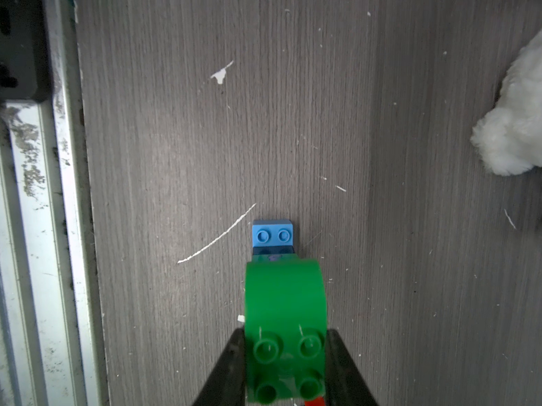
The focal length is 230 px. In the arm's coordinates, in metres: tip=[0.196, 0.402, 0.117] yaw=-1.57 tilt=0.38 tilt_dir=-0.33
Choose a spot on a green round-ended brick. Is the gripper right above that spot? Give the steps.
Green round-ended brick: at (285, 297)
Spot straight below the gripper: (291, 340)
Gap right in the picture ≈ -0.003 m
Gap up in the picture ≈ 0.019 m
Picture right, in the arm's axes = (cos(yaw), sin(yaw)) = (cos(-1.57), sin(-1.57)) = (0.001, -1.000)
Picture up, in the arm's axes = (-sin(yaw), cos(yaw)) = (1.000, 0.001)
Move = gap right × picture right + gap up × picture up = -0.003 × (0.001, -1.000) + 0.019 × (1.000, 0.001) = (0.019, 0.003) m
New position = tip + move = (0.196, 0.402) + (0.019, 0.003) = (0.215, 0.405) m
Length of the move = √(0.019² + 0.003²) = 0.019 m
Lined up (within 0.02 m)? 0.019 < 0.02, so yes
